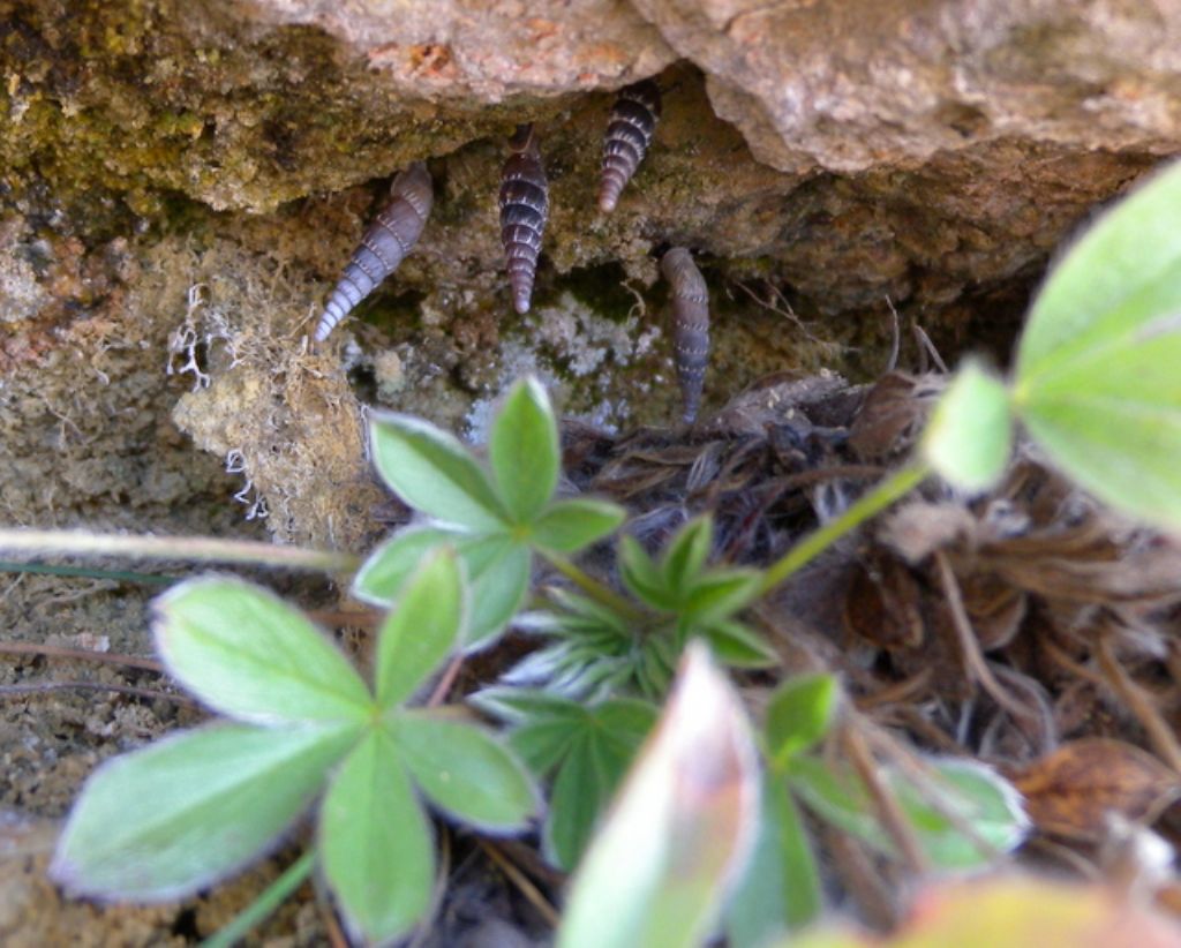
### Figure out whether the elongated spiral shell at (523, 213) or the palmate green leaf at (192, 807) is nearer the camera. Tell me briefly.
The palmate green leaf.

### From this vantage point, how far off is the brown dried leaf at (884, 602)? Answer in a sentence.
I'd say 12 centimetres.

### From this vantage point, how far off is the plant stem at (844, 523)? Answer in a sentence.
The plant stem at (844, 523) sits about 11 centimetres away.

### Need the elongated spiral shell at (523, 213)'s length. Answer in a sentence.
It comes to about 2 centimetres.

